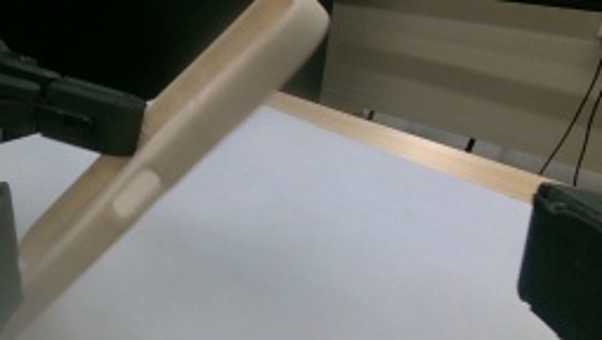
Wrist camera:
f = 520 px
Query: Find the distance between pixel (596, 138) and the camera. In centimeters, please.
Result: Around 142.4 centimeters
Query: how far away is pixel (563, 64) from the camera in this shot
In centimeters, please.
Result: Around 140.4 centimeters
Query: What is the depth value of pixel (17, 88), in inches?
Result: Around 7.3 inches
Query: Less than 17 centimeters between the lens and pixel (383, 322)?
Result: No
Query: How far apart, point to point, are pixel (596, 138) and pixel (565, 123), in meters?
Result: Around 0.076 meters
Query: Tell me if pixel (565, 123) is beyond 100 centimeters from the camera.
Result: Yes
